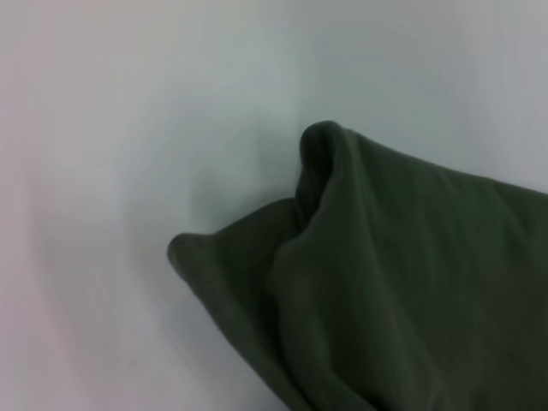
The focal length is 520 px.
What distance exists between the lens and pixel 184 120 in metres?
0.259

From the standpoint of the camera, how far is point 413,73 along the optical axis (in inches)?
12.28

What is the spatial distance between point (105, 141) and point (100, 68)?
3.6 centimetres

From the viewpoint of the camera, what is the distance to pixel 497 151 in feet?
1.055

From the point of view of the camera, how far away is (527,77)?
0.347 metres

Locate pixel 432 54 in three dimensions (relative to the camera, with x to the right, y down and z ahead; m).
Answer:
(0.100, -0.094, 0.321)

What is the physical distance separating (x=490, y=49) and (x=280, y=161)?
0.566 feet

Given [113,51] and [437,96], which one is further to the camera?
[437,96]

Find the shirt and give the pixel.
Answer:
(411, 292)

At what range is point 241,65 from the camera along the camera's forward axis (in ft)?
0.891

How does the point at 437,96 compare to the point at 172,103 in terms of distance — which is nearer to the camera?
the point at 172,103

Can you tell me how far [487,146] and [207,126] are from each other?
0.173m

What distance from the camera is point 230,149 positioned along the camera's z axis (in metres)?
0.263

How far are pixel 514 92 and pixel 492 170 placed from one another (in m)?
0.060

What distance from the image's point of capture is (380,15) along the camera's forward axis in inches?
12.33

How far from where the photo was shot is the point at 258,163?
0.266 metres

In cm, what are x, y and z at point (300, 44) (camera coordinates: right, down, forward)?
(1.7, -9.0, 28.7)
